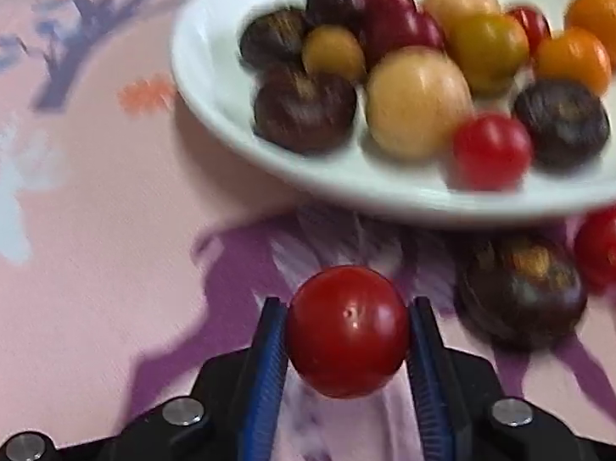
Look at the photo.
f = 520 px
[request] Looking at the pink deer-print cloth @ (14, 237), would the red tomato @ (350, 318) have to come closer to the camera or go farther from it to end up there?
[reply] farther
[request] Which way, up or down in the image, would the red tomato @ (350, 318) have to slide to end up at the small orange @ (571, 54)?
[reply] up
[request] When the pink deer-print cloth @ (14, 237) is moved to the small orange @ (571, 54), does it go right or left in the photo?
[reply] right
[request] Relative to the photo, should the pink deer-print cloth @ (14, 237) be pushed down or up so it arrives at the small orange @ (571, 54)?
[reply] up
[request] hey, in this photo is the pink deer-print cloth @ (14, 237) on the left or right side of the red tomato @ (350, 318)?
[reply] left
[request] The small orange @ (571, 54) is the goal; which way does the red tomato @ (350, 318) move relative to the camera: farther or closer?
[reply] farther
